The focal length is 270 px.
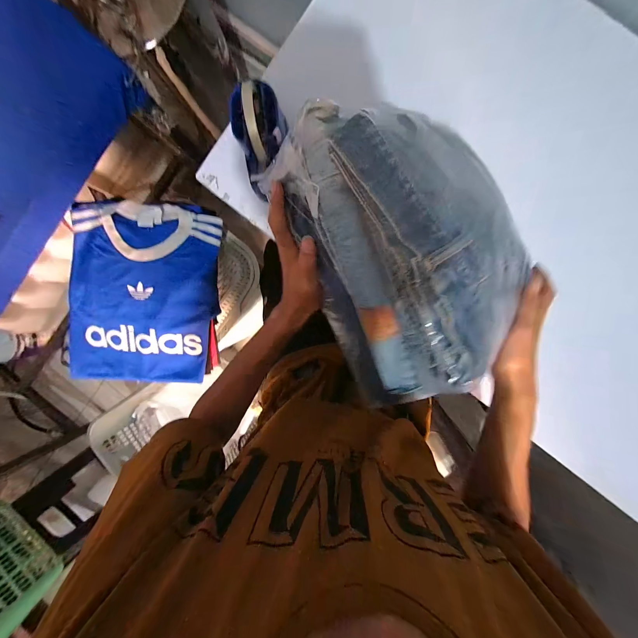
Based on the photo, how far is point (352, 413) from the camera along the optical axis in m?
0.401

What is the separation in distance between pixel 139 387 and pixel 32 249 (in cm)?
69.3

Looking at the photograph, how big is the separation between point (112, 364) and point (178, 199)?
0.782 meters

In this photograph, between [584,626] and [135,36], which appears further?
[135,36]

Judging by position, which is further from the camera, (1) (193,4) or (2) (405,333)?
(1) (193,4)

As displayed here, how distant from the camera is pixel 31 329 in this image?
1.164m

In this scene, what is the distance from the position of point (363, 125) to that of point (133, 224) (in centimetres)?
49.3

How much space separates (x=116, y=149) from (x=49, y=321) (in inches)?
32.82

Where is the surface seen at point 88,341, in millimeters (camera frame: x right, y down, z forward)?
(-478, 47, 558)

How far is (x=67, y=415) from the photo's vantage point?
1274mm

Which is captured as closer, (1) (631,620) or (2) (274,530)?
(2) (274,530)

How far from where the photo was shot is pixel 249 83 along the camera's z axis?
37.6cm

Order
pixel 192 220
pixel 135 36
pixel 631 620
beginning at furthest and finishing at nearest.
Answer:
1. pixel 631 620
2. pixel 135 36
3. pixel 192 220

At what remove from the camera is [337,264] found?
273 millimetres

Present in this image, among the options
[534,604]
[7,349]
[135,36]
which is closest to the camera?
[534,604]

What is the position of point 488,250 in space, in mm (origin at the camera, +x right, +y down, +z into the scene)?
(169, -68, 268)

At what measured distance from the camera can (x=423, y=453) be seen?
392 millimetres

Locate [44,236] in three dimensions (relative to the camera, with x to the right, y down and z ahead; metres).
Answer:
(-0.512, -0.154, 0.501)

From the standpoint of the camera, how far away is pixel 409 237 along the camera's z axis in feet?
0.764

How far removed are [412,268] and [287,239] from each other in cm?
14.4

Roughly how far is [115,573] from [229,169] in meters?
0.552

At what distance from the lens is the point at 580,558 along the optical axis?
0.921m

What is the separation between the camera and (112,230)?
52.2 centimetres
